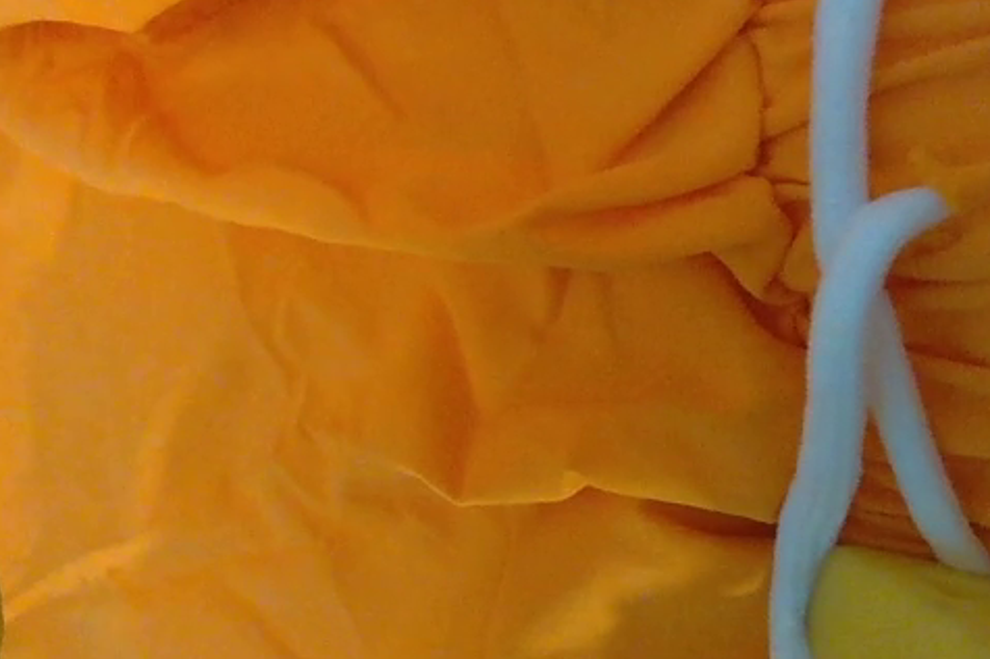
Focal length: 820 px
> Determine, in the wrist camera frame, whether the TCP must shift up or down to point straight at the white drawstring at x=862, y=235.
up
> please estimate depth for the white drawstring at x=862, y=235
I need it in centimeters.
~8.5cm
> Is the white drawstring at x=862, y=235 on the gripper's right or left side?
right
